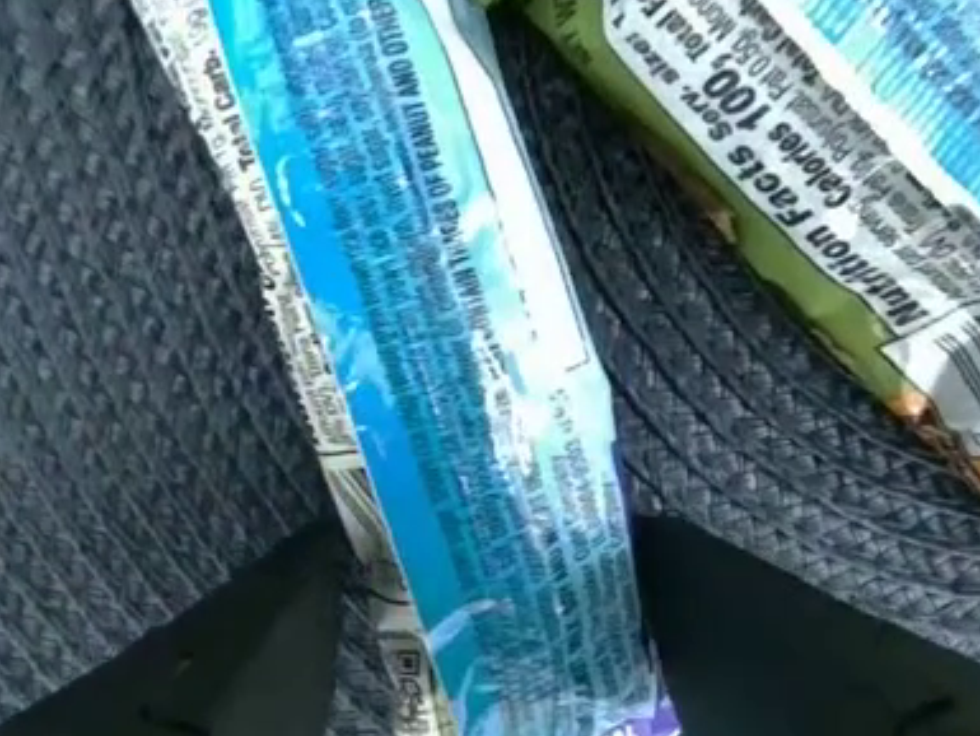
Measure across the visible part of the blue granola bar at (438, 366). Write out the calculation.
Real size ≈ 2.9 cm
Edges: (310, 409), (581, 319)
Size in pixels = sqrt((581 - 310)^2 + (409 - 319)^2) = 286 px
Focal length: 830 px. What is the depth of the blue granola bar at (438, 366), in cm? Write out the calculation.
Depth = focal length * real size / size in pixels = 830 * 2.9 / 286 = 8.4 cm
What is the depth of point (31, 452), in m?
0.10
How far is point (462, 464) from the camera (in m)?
0.08
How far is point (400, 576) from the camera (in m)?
0.09
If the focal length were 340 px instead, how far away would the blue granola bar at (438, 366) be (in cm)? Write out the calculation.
Depth = focal length * real size / size in pixels = 340 * 2.9 / 286 = 3.4 cm
